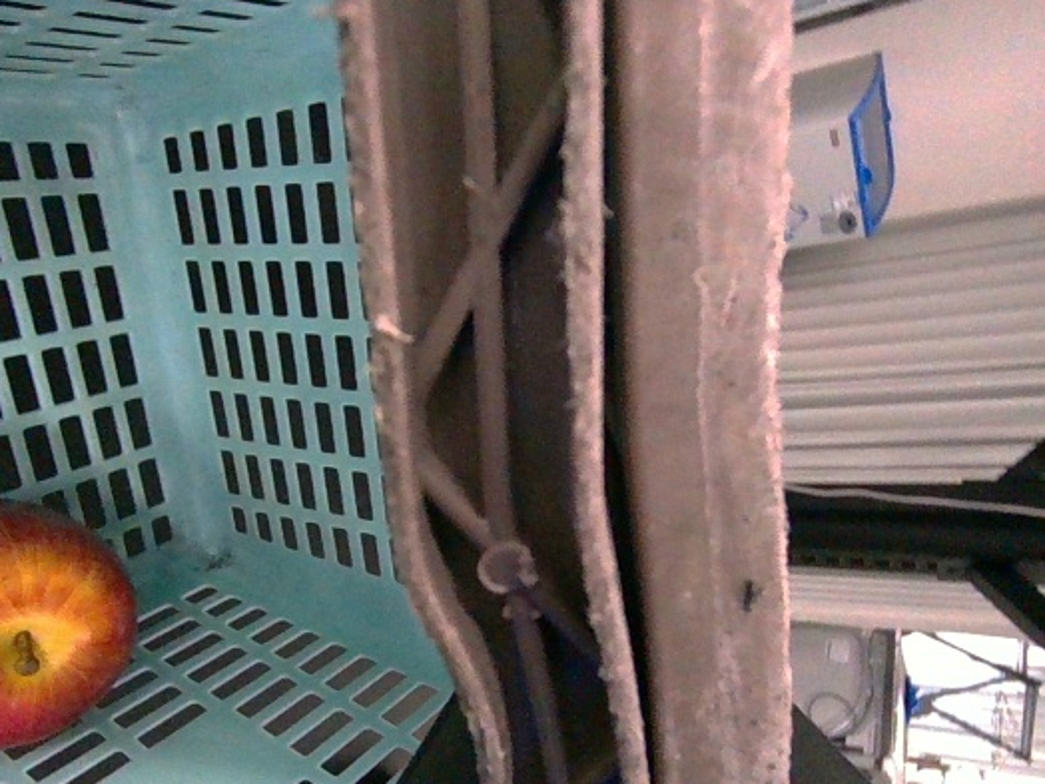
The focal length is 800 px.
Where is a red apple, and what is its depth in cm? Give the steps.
Pixel: (0, 627)
Opposite edges: (13, 505), (13, 747)
Span in the image = 747 - 505 = 242 px
Actual span: about 7.6 cm
Distance = focal length * actual span / span in the image = 800 * 7.6 / 242 = 25.1 cm
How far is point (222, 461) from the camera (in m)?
0.344
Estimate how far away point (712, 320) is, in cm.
7.0
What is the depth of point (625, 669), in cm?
6.9
